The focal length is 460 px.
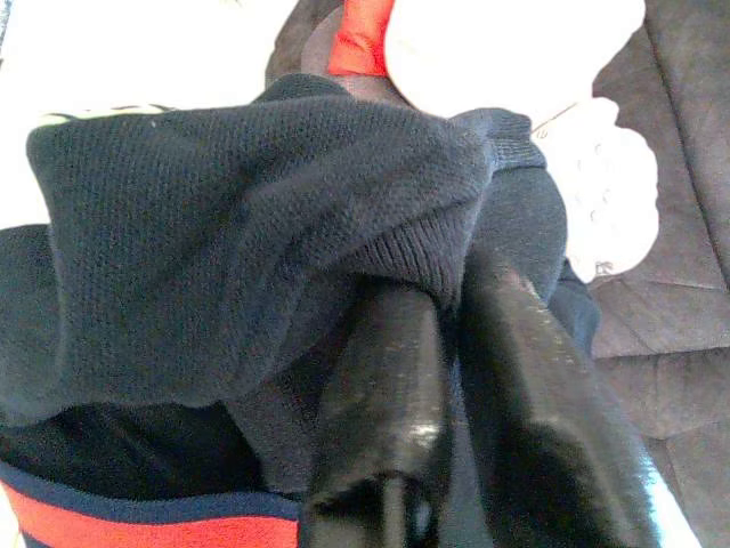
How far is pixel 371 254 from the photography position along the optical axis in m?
0.074

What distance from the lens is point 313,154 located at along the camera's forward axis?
0.257 ft

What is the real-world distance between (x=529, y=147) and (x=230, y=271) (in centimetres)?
9.5

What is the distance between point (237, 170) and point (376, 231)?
2.6cm

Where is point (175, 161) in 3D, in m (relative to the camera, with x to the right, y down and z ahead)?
(-0.031, -0.017, 0.075)

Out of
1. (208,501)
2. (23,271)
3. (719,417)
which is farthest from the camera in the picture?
(719,417)

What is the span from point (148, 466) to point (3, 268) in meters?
0.059

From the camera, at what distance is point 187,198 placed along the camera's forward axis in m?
0.076

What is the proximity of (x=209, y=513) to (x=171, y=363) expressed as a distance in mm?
52

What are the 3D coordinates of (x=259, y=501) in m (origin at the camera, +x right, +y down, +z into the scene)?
(-0.025, 0.055, 0.108)

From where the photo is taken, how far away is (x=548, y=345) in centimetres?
6.2

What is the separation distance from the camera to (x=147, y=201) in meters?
0.074

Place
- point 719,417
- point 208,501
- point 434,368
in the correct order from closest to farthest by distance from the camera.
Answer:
point 434,368
point 208,501
point 719,417

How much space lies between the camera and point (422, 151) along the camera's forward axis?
7.7cm

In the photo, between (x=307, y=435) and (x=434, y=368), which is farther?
(x=307, y=435)

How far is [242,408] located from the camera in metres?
0.099

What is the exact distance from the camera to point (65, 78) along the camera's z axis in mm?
890

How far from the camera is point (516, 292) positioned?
75 mm

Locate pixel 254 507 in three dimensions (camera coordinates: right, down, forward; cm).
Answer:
(-2.6, 5.6, 10.7)

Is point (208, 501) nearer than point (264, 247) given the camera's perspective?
No

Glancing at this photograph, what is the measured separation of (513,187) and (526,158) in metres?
0.011

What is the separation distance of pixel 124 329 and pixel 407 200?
5.2cm

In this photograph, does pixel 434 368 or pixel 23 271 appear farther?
pixel 23 271
